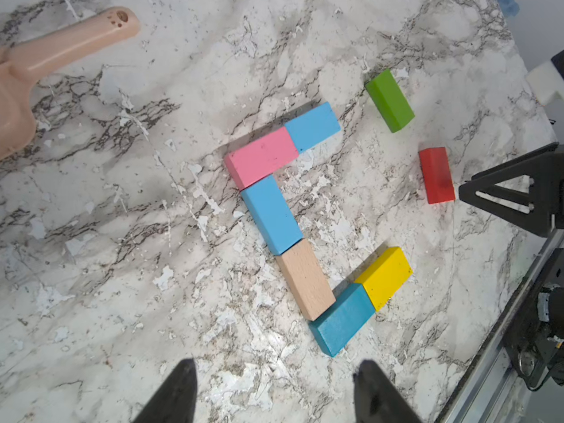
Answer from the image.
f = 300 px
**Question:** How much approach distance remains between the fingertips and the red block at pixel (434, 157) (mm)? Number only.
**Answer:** 265

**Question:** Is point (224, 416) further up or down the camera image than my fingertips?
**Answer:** Down

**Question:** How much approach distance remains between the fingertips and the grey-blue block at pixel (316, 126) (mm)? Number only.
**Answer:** 218

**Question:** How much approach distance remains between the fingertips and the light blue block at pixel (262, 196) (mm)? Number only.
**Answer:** 161

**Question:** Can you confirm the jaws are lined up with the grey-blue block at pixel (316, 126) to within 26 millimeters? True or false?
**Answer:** False

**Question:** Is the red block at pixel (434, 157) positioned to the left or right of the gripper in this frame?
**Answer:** right

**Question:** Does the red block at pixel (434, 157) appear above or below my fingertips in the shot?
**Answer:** Above

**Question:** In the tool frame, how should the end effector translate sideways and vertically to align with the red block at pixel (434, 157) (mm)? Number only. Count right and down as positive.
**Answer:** 184, 24

